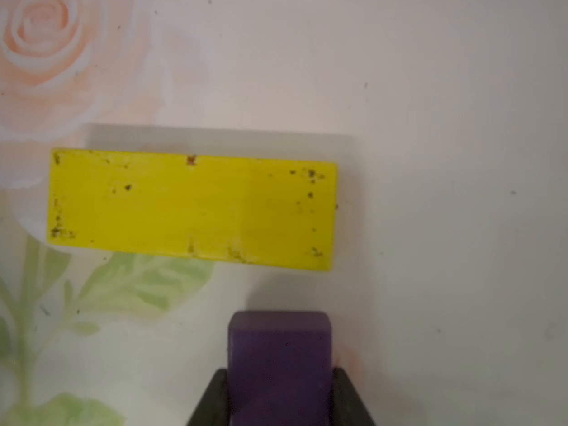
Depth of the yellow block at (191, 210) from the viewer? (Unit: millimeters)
89 millimeters.
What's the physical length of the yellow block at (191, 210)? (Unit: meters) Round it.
0.09 meters.
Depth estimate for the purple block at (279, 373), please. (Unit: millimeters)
85 millimeters.
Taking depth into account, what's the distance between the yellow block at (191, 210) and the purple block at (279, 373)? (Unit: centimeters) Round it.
5 centimeters.
